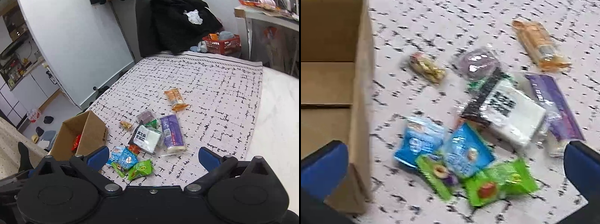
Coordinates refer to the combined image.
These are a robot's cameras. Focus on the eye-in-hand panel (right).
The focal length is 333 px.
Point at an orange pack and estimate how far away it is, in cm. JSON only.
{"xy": [541, 45], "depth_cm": 45.1}
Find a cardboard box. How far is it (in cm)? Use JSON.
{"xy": [335, 34], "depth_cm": 35.2}
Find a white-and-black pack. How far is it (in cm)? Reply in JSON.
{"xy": [512, 108], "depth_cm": 34.1}
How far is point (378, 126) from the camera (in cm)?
34.0
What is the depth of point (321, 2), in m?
0.325
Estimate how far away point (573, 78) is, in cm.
44.8
